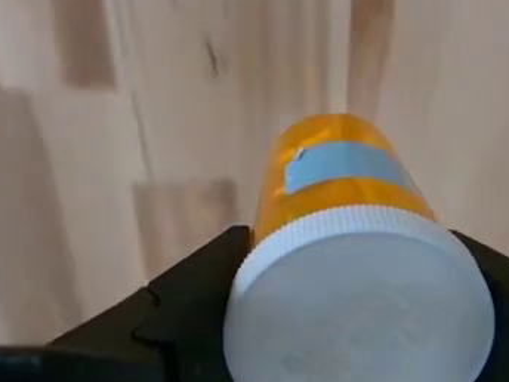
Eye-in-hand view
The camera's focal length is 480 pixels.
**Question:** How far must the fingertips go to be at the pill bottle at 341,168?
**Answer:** Around 2.5 cm, I'd say.

